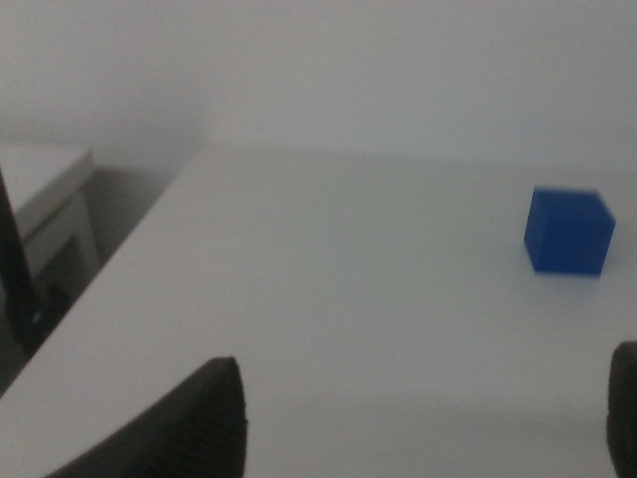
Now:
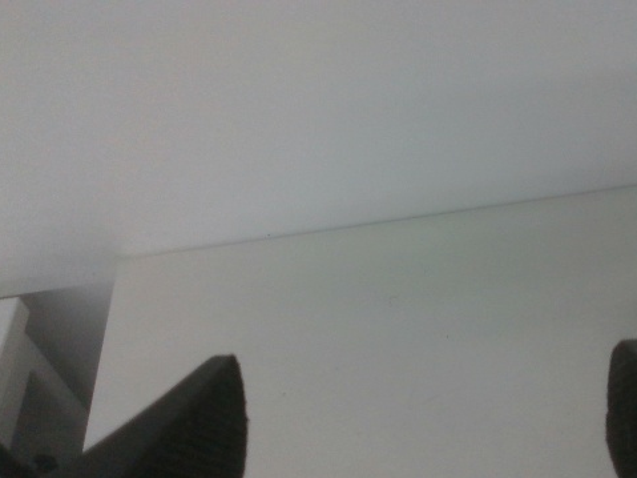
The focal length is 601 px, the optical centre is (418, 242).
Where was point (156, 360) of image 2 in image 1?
[207, 209]
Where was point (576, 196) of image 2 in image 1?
out of view
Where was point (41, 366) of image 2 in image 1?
[82, 230]
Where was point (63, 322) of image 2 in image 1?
[117, 206]
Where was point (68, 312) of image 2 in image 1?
[127, 193]
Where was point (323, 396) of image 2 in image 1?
[387, 266]
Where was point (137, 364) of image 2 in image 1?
[186, 208]
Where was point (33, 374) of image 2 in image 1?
[74, 237]
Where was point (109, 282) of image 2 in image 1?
[178, 165]
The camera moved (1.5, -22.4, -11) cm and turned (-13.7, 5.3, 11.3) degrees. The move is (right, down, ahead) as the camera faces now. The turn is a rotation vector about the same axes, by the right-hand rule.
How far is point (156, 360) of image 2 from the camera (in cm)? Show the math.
Match in image 1: (207, 209)
Lens distortion: small
Without the rotation = (207, 209) rotated by (13.7, -5.3, -11.3) degrees = (116, 109)
Shift in y = 109 - 360 = -251 px
Pixels from centre = 109 - 242 = -133 px
Depth = (focal length × move down - pixels from centre × move ahead) / shift = (601 × (-22.4) - (-133) × (-11)) / (-251) = (-13462.4 - 1463) / (-251) = -14925.4 / (-251) = 59.5 cm
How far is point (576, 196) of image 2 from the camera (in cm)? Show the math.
Match in image 1: out of view, so can't triangulate
Estimated depth ≈ 74.9 cm
